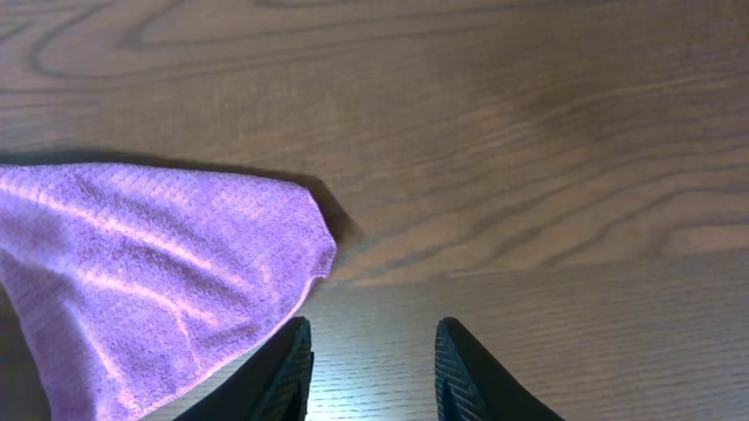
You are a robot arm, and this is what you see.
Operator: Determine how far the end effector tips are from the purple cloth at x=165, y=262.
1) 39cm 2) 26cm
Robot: 2) 26cm
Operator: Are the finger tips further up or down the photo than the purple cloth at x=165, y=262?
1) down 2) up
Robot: 1) down
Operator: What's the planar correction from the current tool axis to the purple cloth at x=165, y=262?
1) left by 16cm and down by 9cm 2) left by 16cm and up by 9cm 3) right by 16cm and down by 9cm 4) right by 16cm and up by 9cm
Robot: 1) left by 16cm and down by 9cm
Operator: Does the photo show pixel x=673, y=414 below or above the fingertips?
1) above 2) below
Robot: 2) below
